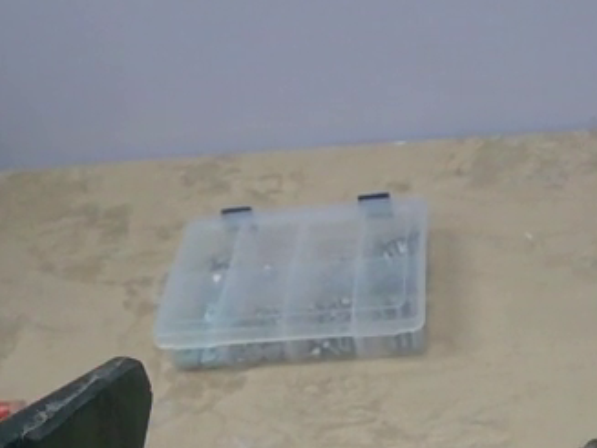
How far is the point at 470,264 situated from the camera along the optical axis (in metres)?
0.622

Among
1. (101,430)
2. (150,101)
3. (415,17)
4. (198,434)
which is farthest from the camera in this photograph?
(150,101)

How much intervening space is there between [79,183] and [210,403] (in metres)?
0.351

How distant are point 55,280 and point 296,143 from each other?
0.261 m

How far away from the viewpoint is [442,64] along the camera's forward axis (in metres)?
0.712

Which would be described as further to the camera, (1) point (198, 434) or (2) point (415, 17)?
(2) point (415, 17)

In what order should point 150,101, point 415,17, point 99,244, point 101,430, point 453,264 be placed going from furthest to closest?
point 150,101
point 99,244
point 415,17
point 453,264
point 101,430

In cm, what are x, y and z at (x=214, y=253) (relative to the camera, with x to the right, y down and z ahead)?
(-6.6, 2.4, 64.7)

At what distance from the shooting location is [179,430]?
1.863 feet

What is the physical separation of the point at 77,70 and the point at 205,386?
365mm

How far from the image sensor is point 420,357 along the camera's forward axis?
0.564m

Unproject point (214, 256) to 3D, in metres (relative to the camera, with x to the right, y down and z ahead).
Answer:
(-0.065, 0.027, 0.644)

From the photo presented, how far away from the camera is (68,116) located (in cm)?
84.1

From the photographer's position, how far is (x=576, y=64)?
0.683 m

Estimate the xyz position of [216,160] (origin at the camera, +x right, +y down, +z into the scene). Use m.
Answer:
(-0.080, -0.063, 0.818)

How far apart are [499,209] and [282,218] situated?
18.3 centimetres

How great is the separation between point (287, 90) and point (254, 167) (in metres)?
0.082

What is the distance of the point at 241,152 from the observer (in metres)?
0.816

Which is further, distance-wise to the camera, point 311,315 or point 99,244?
point 99,244

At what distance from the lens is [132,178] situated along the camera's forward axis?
826 millimetres

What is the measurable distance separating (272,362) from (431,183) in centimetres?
22.8

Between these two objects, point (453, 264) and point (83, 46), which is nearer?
point (453, 264)

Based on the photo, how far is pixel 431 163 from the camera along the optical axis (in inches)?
28.76
